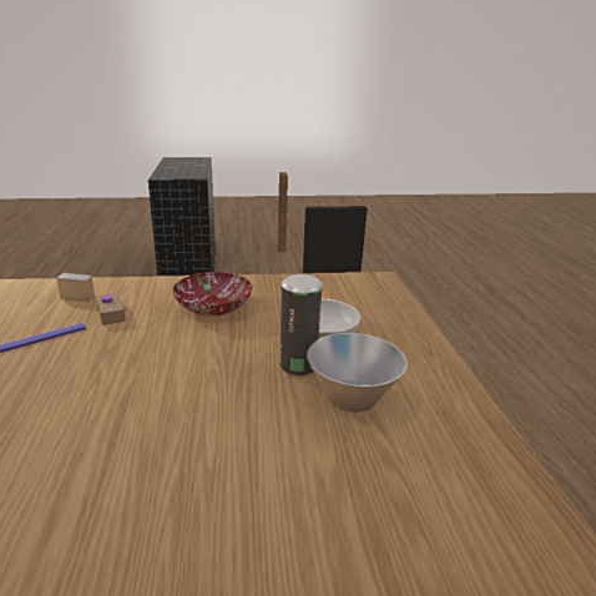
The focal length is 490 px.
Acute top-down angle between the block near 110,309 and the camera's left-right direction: 64°
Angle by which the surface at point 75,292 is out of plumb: 0°
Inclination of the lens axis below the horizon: 26°
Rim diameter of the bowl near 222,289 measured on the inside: 13.5 centimeters
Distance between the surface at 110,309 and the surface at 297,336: 33.9 centimeters
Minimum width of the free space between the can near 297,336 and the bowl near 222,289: 14.1 centimeters
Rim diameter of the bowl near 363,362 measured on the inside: 11.9 centimeters
